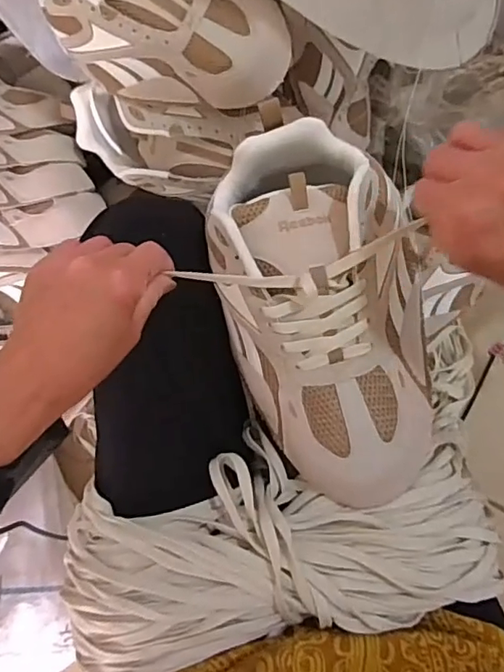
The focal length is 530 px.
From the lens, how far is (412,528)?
0.361 metres

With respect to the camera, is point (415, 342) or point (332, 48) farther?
point (332, 48)

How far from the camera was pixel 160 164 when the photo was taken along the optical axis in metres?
0.590

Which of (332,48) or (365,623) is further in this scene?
(332,48)

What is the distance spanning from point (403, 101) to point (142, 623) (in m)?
0.584

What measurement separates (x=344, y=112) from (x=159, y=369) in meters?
0.378

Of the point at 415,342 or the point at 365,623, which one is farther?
the point at 415,342

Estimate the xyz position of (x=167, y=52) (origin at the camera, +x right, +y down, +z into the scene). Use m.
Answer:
(-0.077, -0.260, 0.475)

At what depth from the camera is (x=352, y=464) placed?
0.356 metres

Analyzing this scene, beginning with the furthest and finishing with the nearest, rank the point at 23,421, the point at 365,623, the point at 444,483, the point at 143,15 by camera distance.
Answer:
the point at 143,15, the point at 444,483, the point at 365,623, the point at 23,421

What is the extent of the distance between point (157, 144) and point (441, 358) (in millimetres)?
420

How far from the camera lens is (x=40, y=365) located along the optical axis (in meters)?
0.275

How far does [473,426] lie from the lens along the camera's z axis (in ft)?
2.436

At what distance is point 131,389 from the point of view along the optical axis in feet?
1.249

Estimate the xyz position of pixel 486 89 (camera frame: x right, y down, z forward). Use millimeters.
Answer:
(280, -294, 618)

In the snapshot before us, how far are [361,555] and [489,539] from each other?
0.324 feet

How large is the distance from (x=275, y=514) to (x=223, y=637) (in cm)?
8.4

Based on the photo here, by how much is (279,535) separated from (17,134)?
50.7 cm

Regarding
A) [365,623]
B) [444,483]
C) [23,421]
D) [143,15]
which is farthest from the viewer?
[143,15]

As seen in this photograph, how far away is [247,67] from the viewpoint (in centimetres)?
46.4

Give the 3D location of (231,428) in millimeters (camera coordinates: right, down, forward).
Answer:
(-16, 71, 418)

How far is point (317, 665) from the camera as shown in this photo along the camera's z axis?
0.330m

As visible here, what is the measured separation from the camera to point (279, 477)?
0.398 meters
